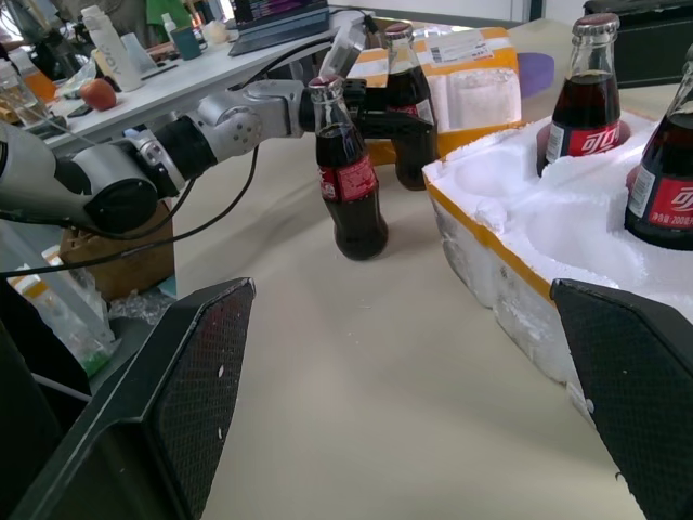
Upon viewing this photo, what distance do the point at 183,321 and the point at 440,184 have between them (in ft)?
0.971

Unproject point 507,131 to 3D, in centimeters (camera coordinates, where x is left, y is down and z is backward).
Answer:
(-14.1, -11.0, -36.6)

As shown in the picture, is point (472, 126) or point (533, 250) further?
point (472, 126)

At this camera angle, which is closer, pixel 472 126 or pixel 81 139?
pixel 472 126

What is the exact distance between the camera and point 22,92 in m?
1.172

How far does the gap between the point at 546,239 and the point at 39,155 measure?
1.300 feet

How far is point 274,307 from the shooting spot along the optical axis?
16.32 inches

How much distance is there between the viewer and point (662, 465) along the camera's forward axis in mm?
66

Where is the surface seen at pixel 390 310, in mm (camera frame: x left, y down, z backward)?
(-41, 44, -376)

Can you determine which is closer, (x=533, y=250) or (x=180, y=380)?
(x=180, y=380)

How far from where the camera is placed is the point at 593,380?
8.6cm

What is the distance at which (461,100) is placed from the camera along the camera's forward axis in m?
0.491

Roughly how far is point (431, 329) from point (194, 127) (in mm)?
298

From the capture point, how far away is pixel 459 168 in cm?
34.9

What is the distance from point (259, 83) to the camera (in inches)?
17.75

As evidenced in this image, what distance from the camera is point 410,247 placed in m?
0.431

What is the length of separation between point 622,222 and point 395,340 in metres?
0.184
